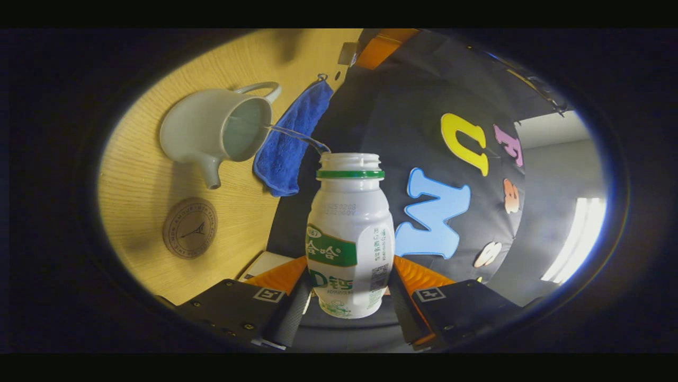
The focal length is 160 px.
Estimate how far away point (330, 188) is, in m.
0.093
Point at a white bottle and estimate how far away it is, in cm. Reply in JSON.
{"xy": [349, 228], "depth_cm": 8.7}
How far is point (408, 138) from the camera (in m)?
0.478
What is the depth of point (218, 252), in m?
0.211
